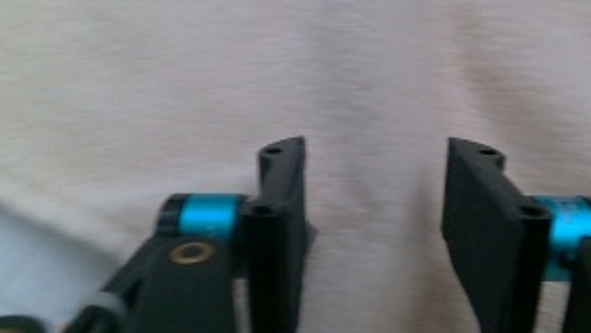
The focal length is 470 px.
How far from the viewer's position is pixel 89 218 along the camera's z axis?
0.407 ft

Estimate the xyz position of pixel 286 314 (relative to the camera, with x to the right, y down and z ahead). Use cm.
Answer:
(-0.1, 2.4, 7.8)

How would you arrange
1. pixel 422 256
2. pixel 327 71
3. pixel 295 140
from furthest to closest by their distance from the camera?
pixel 327 71
pixel 422 256
pixel 295 140

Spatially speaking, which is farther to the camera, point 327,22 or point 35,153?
point 327,22

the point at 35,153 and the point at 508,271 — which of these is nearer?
the point at 508,271

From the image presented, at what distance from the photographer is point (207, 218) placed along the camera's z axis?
82 millimetres

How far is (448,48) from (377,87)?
1.18 inches

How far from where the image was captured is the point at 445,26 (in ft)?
0.51

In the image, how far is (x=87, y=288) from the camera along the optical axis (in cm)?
11.6

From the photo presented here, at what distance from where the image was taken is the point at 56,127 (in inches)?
5.35

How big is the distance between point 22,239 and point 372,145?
0.09m

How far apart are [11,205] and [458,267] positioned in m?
0.11

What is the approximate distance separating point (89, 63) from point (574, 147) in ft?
0.49

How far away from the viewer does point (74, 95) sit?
14.1 centimetres

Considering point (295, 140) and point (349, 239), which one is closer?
point (295, 140)

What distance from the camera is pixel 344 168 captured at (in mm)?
130

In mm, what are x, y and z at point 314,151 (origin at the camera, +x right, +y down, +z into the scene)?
(6, -4, 133)

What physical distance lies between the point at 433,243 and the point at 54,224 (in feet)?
0.32

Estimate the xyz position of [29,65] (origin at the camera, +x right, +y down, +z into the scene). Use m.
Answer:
(-0.080, -0.031, 0.146)

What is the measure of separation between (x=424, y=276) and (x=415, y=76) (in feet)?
0.21

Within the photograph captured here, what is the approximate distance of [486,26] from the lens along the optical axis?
155 mm

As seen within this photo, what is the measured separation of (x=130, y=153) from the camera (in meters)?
0.13

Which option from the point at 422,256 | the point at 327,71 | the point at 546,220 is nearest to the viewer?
the point at 546,220
